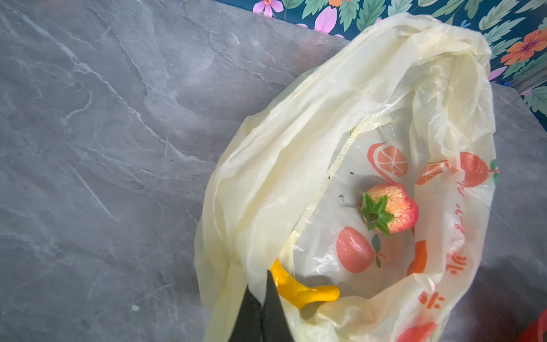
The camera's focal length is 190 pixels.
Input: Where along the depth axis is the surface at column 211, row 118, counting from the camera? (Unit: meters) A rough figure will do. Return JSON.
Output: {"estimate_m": 0.22}
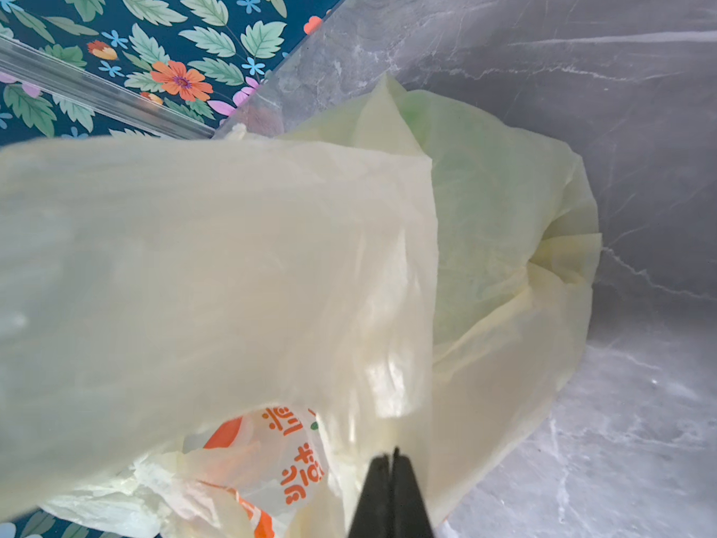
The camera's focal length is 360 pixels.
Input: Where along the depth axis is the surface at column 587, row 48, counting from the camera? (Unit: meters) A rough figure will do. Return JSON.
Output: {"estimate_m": 0.20}
